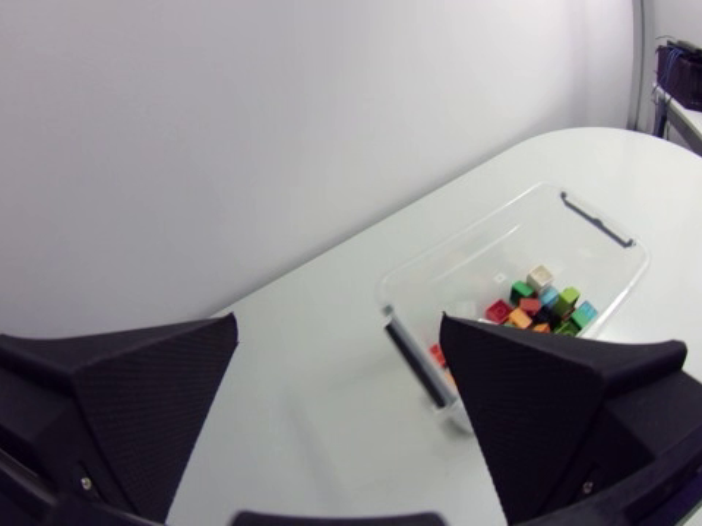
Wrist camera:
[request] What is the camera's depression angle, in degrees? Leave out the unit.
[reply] 45
